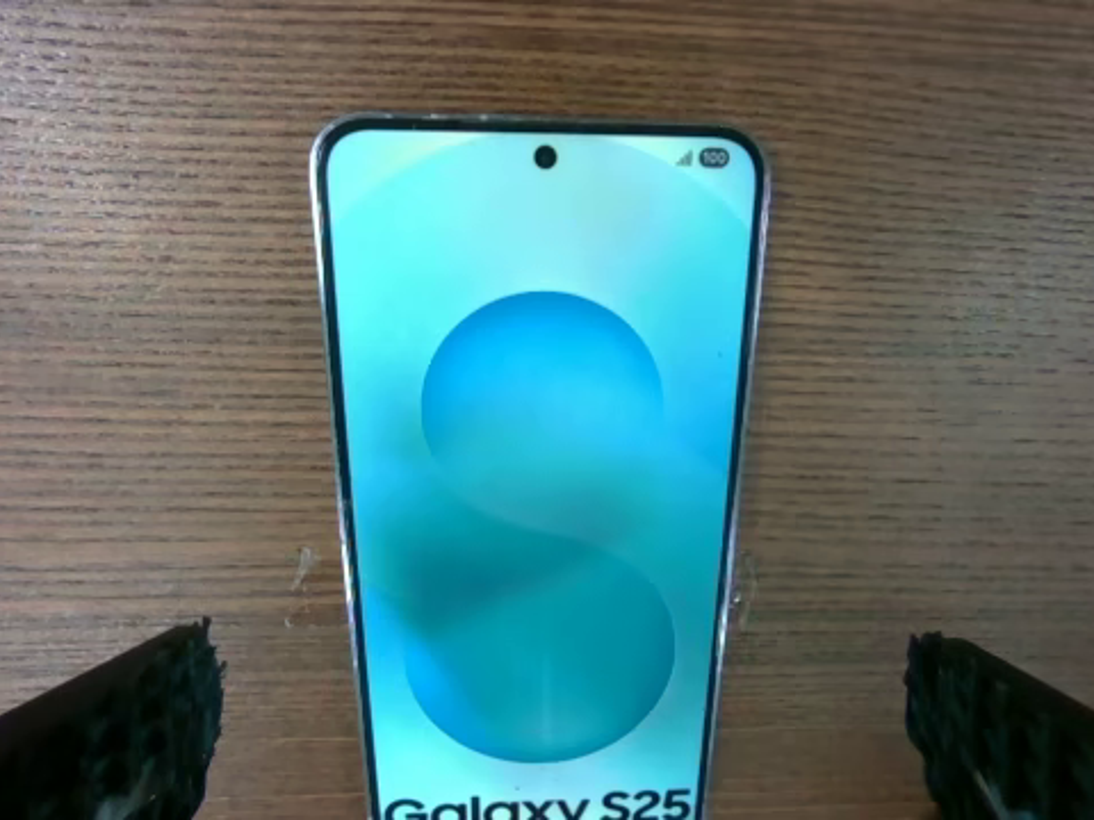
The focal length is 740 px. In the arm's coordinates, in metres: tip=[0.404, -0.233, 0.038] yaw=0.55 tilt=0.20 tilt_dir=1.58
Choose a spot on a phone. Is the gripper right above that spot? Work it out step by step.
Phone: pixel (543, 247)
Spot straight below the gripper: (549, 538)
Gap right in the image ≈ -0.001 m
Gap up in the image ≈ 0.051 m
Image right, in the arm's axes = (cos(yaw), sin(yaw)) = (cos(0.55), sin(0.55)) = (0.853, 0.523)
Image up, in the arm's axes = (-sin(yaw), cos(yaw)) = (-0.523, 0.853)
Move = gap right × image right + gap up × image up = -0.001 × (0.853, 0.523) + 0.051 × (-0.523, 0.853) = (-0.028, 0.043) m
Target = tip + move = (0.404, -0.233) + (-0.028, 0.043) = (0.376, -0.190) m
Distance to move = √((-0.028)² + 0.043²) = 0.051 m
Lined up (within 0.02 m)? 0.051 ≥ 0.02, so no
